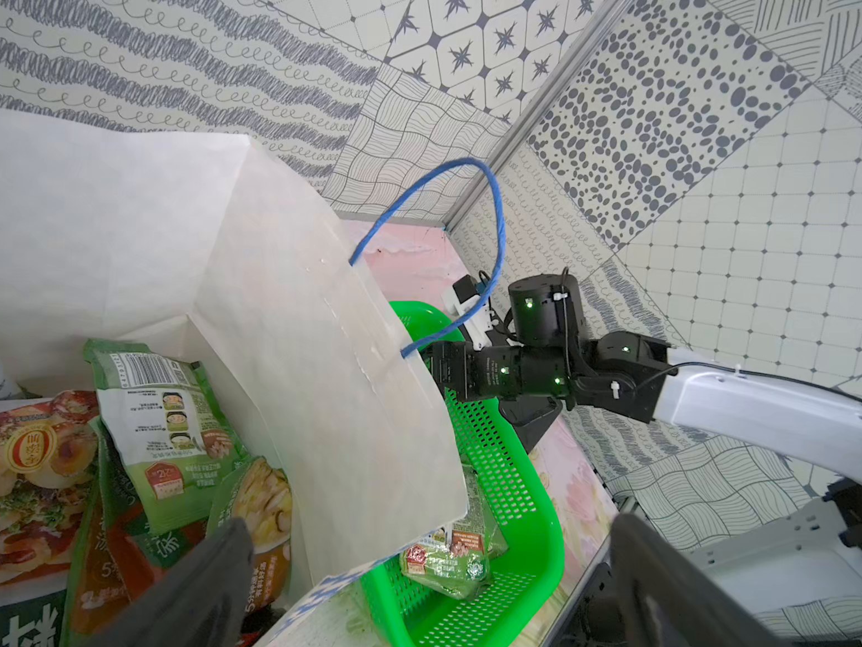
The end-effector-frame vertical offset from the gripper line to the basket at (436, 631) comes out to 0.349 metres down.
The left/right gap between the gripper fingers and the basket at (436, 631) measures 0.005 metres to the right.
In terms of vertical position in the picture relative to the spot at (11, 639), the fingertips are further up.
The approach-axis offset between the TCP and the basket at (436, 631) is 0.148 metres.
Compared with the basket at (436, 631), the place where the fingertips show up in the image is higher.
